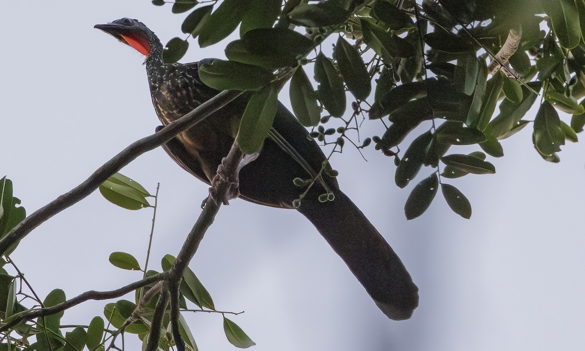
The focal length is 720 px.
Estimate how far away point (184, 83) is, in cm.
107.2
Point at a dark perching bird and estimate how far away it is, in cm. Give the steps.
Pixel: (271, 170)
Endpoints: (97, 25), (416, 299)
Size in pixels = √((416 − 97)² + (299 − 25)²) = 421 px
Actual size ≈ 62.0 cm
Distance from the camera = focal length × actual size / size in pixels = 720 × 62.0 / 421 = 106.0 cm
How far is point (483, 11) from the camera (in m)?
0.66
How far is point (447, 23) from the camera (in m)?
0.68
